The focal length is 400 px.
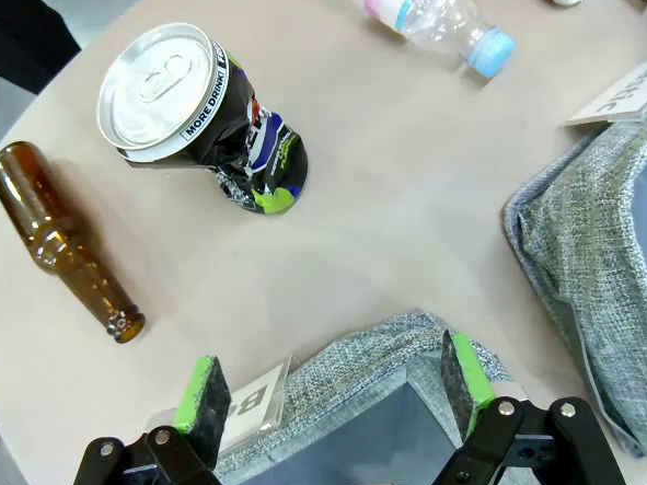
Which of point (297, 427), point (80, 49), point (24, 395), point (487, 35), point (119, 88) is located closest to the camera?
point (119, 88)

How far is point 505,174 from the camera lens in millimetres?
232

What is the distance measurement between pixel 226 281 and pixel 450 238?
0.471 feet

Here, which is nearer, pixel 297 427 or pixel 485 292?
pixel 297 427

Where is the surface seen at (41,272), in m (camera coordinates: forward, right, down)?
(0.272, -0.236, 0.024)

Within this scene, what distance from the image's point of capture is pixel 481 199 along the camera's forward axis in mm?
233

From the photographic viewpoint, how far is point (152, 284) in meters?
0.256

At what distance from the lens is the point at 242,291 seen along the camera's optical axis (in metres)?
0.247

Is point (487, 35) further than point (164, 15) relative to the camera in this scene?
No

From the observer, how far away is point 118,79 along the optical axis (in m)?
0.134

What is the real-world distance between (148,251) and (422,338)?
0.195 metres

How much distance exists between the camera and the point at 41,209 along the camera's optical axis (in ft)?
0.743

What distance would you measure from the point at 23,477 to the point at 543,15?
2.032 feet

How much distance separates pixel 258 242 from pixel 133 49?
5.66 inches

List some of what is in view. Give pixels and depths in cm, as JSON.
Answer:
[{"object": "black can", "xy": [205, 118], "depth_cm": 13.0}]

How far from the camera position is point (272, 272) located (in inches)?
9.67

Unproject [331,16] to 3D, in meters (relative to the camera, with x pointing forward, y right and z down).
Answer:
(0.261, 0.006, -0.167)

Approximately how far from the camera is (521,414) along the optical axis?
86mm
